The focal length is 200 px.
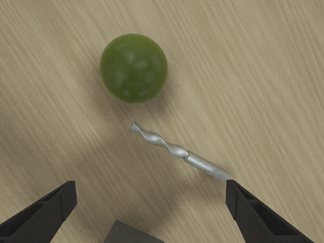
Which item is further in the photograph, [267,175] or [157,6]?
[267,175]

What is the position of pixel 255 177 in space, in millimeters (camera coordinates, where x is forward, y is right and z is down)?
(152, 70, 42)

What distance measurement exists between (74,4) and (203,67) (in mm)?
93

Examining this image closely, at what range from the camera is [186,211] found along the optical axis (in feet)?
0.511

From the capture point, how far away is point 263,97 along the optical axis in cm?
14.2

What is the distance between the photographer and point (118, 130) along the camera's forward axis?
0.145 meters

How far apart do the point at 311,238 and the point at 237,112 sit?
0.121m

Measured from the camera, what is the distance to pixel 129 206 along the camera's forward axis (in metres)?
0.155

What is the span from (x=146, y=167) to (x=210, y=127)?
0.183ft

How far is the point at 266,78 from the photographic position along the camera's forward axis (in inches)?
5.50

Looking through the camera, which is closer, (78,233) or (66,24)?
(66,24)

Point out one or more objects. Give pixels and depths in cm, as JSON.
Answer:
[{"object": "ball", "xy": [133, 68], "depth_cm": 9.9}]

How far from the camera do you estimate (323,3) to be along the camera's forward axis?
132 mm

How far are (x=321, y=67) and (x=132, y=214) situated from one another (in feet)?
0.567

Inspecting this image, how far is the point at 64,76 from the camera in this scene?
0.138m

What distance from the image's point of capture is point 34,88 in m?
0.139

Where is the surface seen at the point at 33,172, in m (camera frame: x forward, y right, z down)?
(0.149, -0.096, 0.038)
